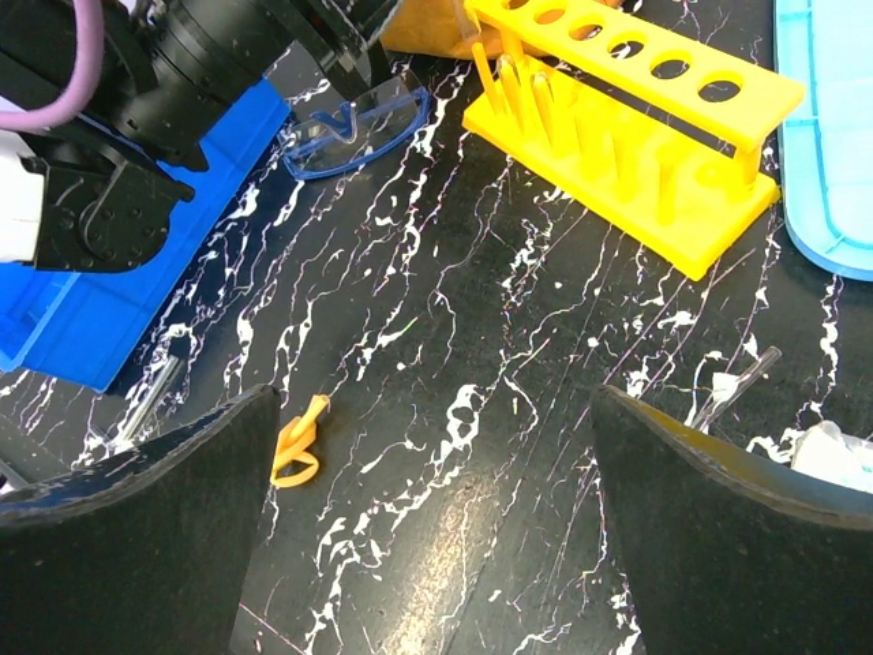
Question: If the gripper moves 7.4 inches in the direction it points, is it still short of the tan bag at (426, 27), or not? Answer yes or no.
Answer: Yes

Question: How big is the sideways gap from the hand to the blue divided tray at (71, 326), and which way? (in inches) No need to be exact.
Answer: Left: 12 inches

Question: What side-to-side motion aligns the claw with the yellow rack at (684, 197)? (in inches) No need to be exact.
Answer: Right: 6 inches

Question: Question for the scene: gripper goes 5.5 inches ahead in its facing direction — is the yellow rack still beyond it? Answer yes or no.
Answer: Yes

Question: How far in front of the end effector tip, along its axis, is the blue divided tray at (71, 326)? (in inches) No need to be exact.
Answer: Roughly 8 inches

